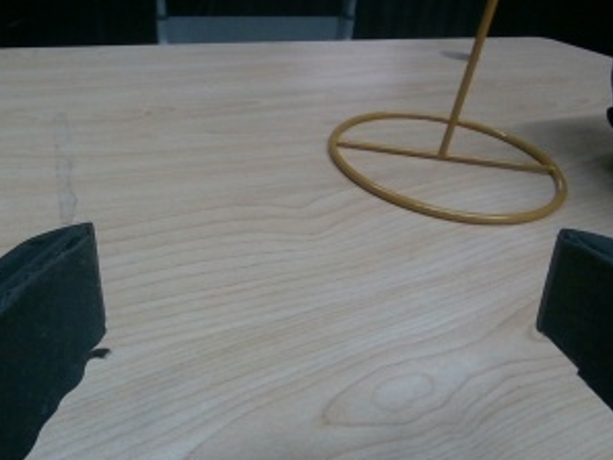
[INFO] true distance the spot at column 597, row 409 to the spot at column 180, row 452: 14.6 centimetres.
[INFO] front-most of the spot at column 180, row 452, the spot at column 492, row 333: The spot at column 180, row 452.
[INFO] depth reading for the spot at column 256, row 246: 22.1 centimetres.
